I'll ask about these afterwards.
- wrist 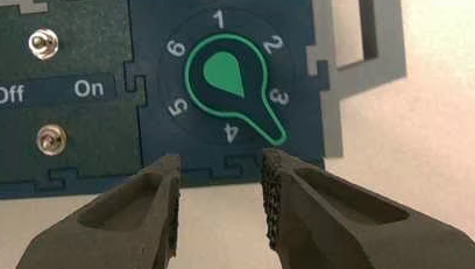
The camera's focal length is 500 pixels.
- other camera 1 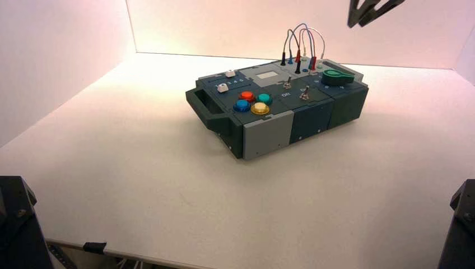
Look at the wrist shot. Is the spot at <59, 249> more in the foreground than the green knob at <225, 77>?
Yes.

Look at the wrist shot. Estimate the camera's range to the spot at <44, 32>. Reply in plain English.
26.3 centimeters, roughly.

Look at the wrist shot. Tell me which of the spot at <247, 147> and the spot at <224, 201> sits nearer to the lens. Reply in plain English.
The nearer one is the spot at <247, 147>.

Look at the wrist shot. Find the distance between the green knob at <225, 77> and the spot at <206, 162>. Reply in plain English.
Around 5.2 centimeters.

